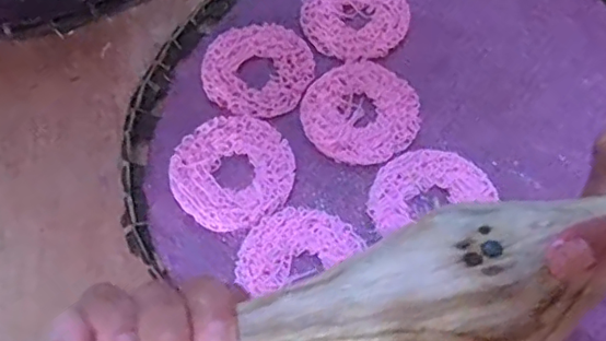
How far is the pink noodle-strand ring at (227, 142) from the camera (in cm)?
40.4
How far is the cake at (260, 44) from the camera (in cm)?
44.4
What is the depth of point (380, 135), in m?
0.42
